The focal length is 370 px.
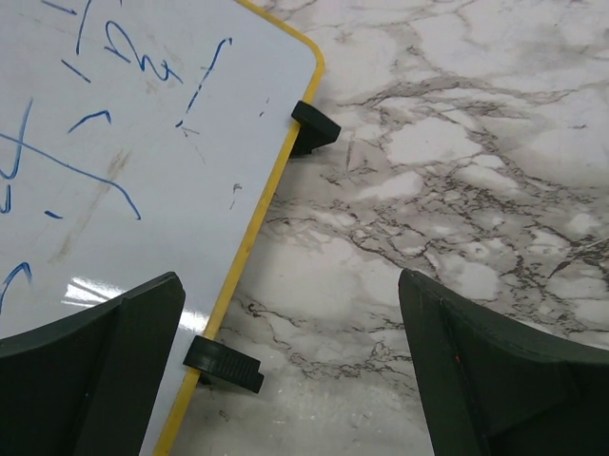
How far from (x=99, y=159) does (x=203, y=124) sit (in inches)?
2.19

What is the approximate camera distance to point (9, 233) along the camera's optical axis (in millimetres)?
152

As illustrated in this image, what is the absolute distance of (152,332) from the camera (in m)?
0.119

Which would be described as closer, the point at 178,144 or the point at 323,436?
the point at 323,436

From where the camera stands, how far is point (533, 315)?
0.593 ft

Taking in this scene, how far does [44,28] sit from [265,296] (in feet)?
0.581

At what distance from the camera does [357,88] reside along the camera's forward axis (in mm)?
277

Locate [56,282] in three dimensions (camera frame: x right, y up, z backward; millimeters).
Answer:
(-105, -21, -153)

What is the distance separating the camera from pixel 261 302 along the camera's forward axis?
0.205 meters

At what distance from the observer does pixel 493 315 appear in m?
0.095

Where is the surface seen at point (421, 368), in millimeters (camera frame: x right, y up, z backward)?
(38, -45, -125)

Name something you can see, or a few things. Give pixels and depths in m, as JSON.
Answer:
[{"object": "small yellow-framed whiteboard", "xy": [143, 161], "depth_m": 0.184}]

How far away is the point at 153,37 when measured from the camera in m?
0.209

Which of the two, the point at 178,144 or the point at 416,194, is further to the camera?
the point at 416,194

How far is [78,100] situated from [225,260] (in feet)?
0.351

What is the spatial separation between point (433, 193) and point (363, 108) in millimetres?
85

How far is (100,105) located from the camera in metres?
0.185

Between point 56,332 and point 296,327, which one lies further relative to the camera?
point 296,327
